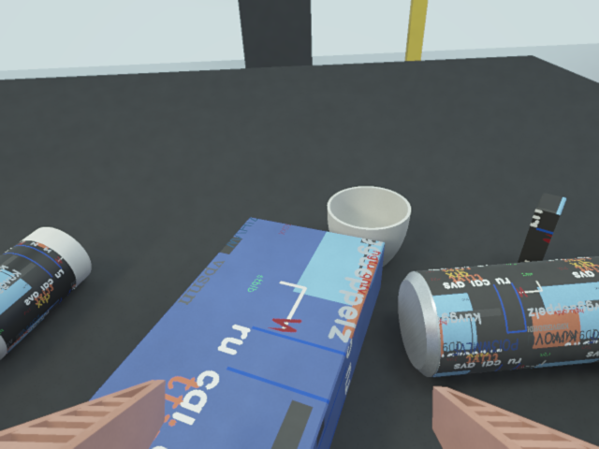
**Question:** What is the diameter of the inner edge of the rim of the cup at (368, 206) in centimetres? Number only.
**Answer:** 5.3

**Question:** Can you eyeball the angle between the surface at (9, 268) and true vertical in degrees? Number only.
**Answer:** 70

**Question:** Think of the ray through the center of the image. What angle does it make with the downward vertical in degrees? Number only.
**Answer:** 56

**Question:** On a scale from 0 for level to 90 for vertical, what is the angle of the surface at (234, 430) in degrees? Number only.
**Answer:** 0

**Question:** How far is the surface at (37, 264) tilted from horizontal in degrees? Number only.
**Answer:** 42

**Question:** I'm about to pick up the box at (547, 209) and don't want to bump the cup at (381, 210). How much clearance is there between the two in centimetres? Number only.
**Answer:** 7.0

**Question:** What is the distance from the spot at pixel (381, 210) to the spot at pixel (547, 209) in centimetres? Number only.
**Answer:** 10.8

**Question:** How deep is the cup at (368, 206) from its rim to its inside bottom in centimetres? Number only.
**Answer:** 3.7

